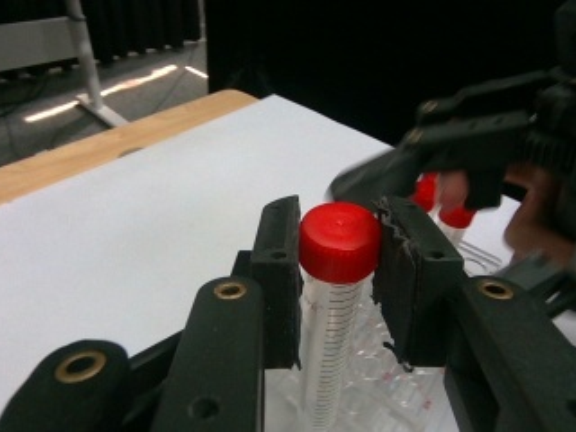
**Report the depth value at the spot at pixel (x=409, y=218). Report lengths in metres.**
0.088 m.

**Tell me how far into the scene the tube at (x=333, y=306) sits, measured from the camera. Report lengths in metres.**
0.096 m.

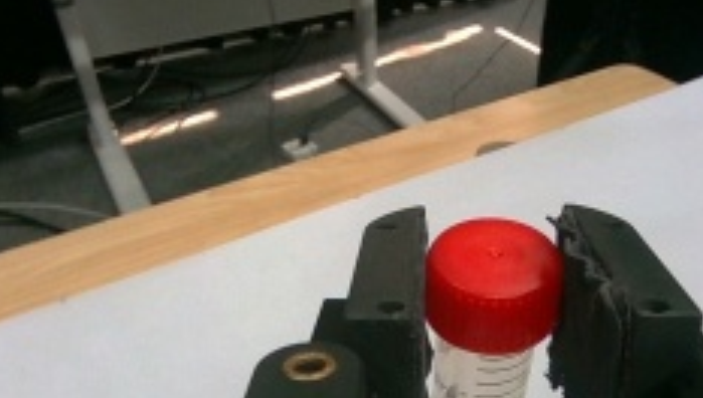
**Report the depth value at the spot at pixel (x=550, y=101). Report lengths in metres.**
0.635 m.

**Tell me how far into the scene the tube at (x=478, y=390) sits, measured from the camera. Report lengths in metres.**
0.093 m.

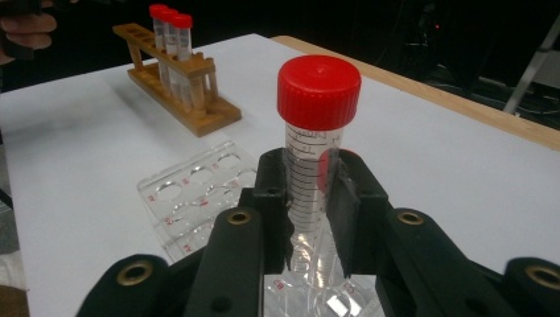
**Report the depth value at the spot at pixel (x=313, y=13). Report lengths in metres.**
1.712 m.

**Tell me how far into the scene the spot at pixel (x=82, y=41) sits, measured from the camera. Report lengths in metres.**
0.852 m.

